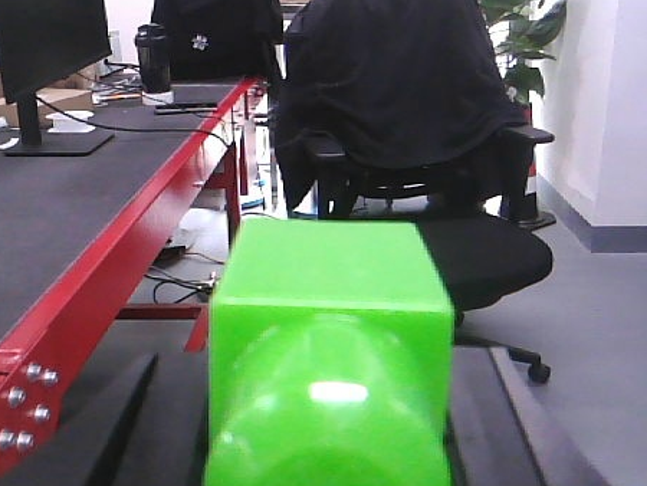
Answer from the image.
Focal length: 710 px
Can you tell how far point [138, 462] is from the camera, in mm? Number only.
88
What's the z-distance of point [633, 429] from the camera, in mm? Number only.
1809
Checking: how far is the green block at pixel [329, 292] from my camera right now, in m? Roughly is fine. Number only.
0.09
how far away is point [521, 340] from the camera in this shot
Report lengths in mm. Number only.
2206
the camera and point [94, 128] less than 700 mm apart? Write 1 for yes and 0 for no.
0
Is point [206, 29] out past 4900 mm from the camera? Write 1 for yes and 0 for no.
0
